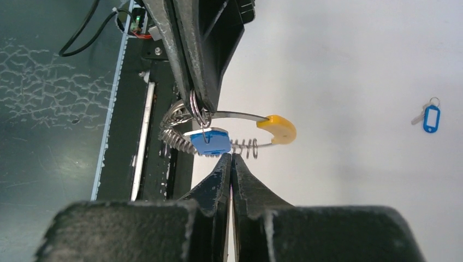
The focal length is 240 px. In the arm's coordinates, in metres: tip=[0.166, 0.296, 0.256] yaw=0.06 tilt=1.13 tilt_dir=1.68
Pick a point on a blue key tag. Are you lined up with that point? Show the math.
Blue key tag: at (211, 143)
Going straight down, the gripper lands at: (230, 158)
Gap right in the picture: about -0.008 m
Gap up in the picture: about 0.005 m
Picture right, in the arm's axes = (cos(yaw), sin(yaw)) = (cos(0.06), sin(0.06)) = (0.998, 0.060)
Picture up, in the arm's axes = (-sin(yaw), cos(yaw)) = (-0.060, 0.998)
Move = gap right * picture right + gap up * picture up = -0.008 * (0.998, 0.060) + 0.005 * (-0.060, 0.998) = (-0.008, 0.005) m
Goal = tip + move = (0.166, 0.296) + (-0.008, 0.005) = (0.158, 0.301) m
Length of the move = sqrt((-0.008)^2 + 0.005^2) = 0.009 m
Lined up (within 0.02 m)? 0.009 < 0.02, so yes
